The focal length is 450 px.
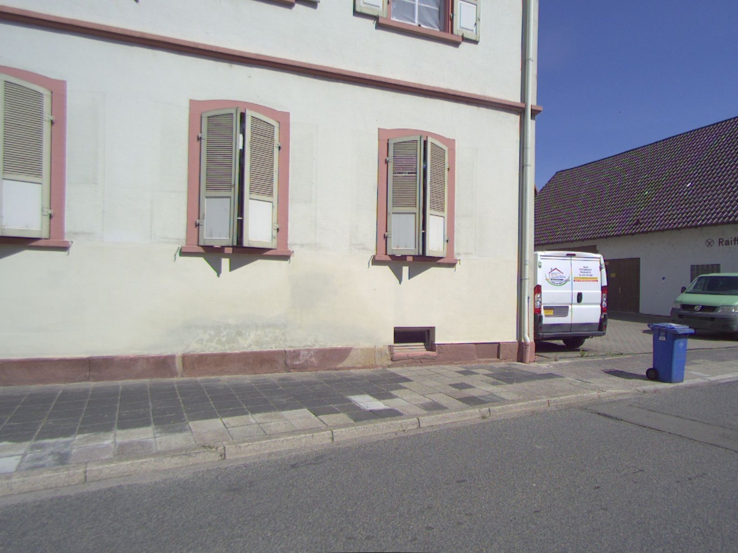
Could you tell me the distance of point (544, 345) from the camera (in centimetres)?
1058

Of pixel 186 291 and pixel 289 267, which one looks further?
pixel 289 267

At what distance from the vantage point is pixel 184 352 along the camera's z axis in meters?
6.41

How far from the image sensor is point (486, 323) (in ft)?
26.5

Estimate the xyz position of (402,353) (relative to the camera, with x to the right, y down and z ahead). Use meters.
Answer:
(0.57, 1.22, 7.50)

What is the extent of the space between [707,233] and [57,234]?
21.7 metres

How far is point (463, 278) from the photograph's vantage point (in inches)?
312

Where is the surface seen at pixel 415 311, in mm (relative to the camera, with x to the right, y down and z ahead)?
(787, 561, 7599)

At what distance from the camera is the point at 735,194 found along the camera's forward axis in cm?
1778

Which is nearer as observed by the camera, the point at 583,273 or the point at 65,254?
the point at 65,254

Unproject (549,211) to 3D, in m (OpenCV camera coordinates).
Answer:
(11.67, -4.03, 29.03)

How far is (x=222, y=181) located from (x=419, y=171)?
9.98 feet

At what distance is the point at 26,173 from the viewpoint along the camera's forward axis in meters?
5.77

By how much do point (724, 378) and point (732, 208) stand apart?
13532 mm

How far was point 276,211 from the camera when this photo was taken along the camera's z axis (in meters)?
6.86

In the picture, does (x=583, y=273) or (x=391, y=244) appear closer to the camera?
(x=391, y=244)

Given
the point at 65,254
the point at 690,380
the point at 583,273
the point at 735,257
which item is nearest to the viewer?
the point at 65,254

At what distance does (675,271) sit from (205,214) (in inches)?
819

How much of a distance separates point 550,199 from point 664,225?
1168 centimetres

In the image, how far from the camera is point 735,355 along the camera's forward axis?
9688 millimetres

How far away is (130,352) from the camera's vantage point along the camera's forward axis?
619cm

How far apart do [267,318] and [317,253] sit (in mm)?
1213

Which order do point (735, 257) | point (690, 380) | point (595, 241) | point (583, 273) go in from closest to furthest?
point (690, 380), point (583, 273), point (735, 257), point (595, 241)
